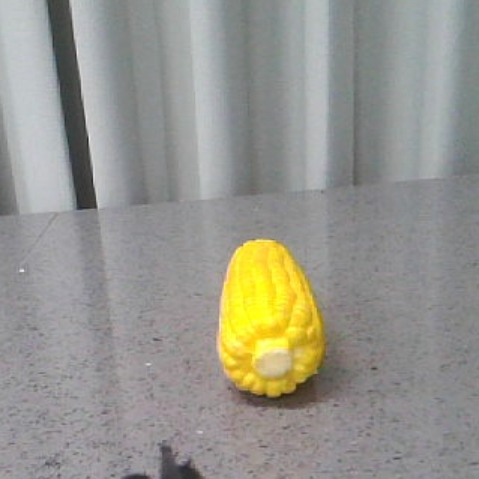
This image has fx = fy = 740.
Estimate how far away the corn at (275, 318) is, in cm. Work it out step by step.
Physical size ≈ 4.9 cm
Endpoints: (219, 318), (322, 318)
Size in pixels = 322 - 219 = 103 px
Depth = focal length · physical size / size in pixels = 740 · 4.9 / 103 = 35.2 cm
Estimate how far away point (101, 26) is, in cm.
71.8
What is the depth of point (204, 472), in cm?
30.3
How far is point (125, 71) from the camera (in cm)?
73.9
